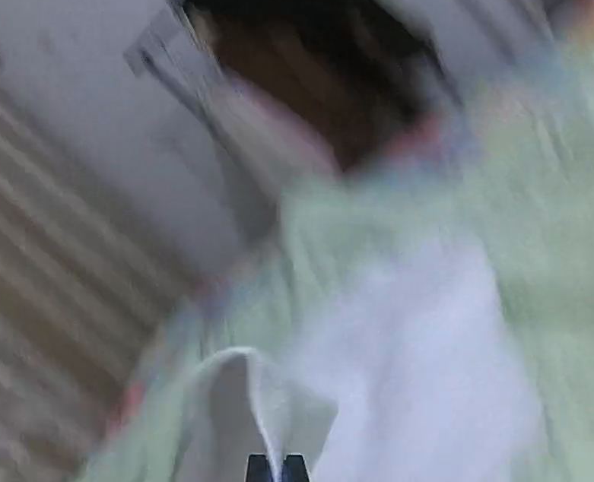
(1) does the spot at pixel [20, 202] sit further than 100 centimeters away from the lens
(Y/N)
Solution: Y
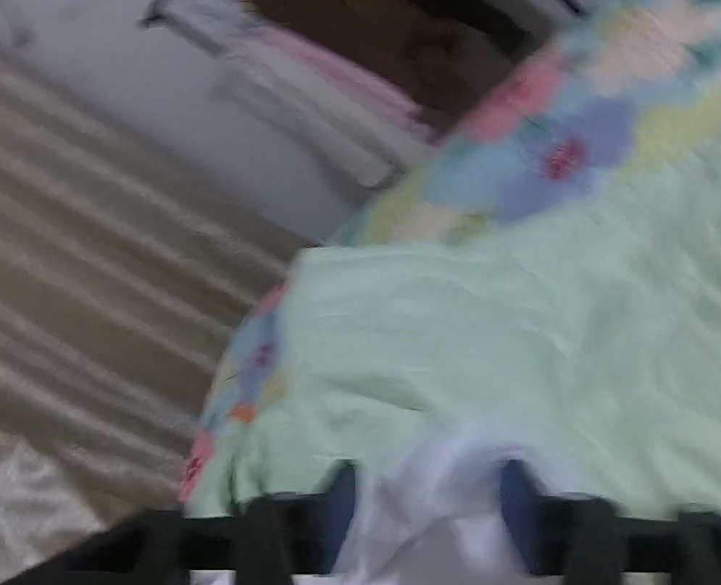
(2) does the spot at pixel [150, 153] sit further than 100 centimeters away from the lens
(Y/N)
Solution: Y
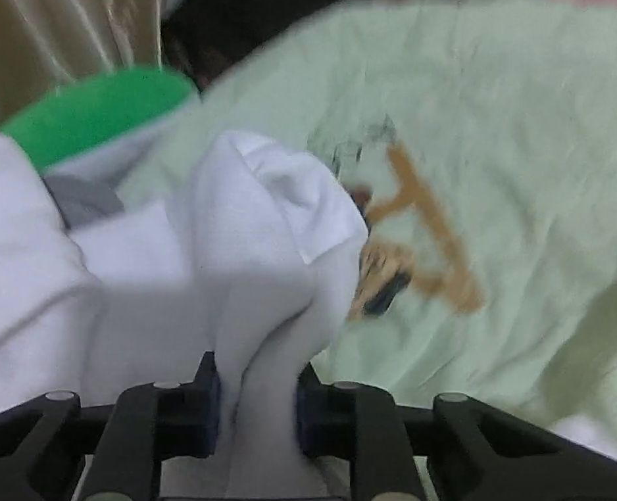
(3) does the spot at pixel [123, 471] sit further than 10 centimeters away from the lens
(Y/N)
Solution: N
